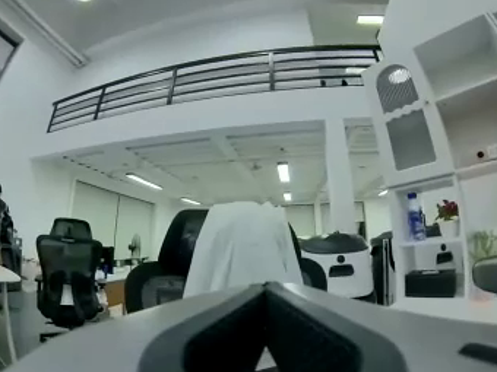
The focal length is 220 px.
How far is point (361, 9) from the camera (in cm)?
333.5
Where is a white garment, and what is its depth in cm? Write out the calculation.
Location: (243, 245)
Edges: (193, 251), (293, 240)
Size in the image = √((293 − 193)² + (251 − 240)²) = 101 px
Physical size ≈ 24.4 cm
Distance = focal length × physical size ÷ size in the image = 220 × 24.4 ÷ 101 = 53.1 cm
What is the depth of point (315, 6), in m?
3.378
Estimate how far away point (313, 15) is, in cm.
352.2
